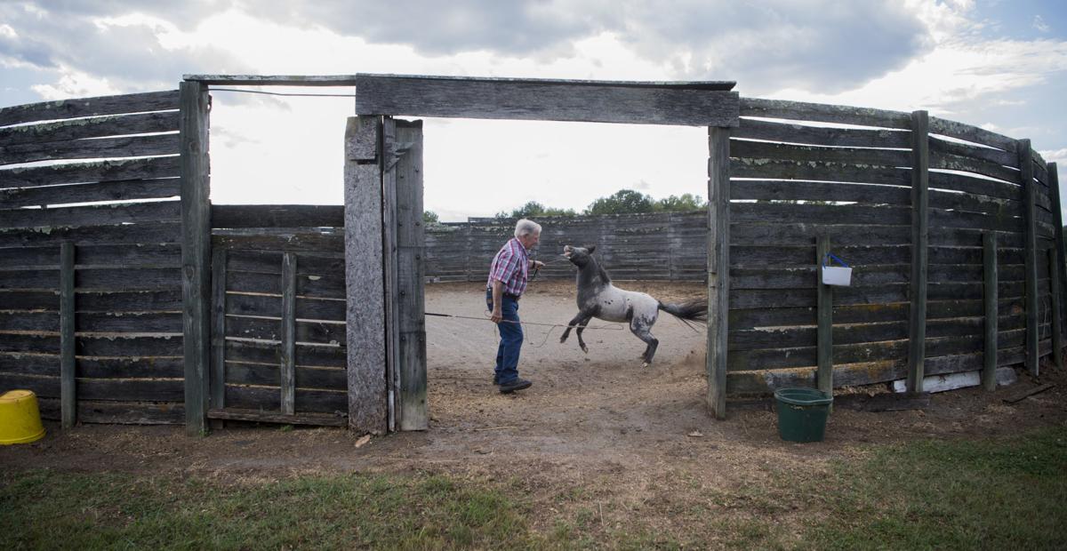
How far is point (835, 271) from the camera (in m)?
5.48
